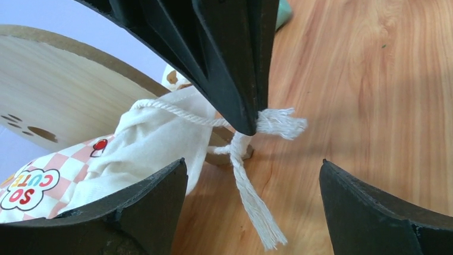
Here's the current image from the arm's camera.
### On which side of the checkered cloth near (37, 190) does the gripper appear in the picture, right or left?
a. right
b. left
a

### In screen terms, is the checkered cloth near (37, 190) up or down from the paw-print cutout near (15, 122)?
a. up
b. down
b

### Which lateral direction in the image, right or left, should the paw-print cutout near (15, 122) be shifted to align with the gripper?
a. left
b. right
b

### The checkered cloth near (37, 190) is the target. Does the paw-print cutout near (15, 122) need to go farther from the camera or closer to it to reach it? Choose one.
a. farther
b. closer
b

